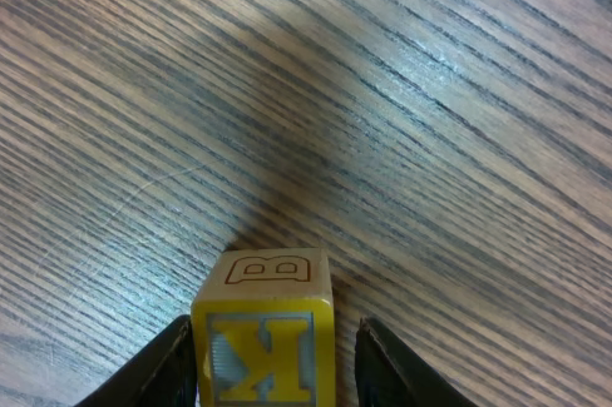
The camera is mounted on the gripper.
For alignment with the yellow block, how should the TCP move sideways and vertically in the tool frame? Left 0.2 centimeters and up 1.4 centimeters.
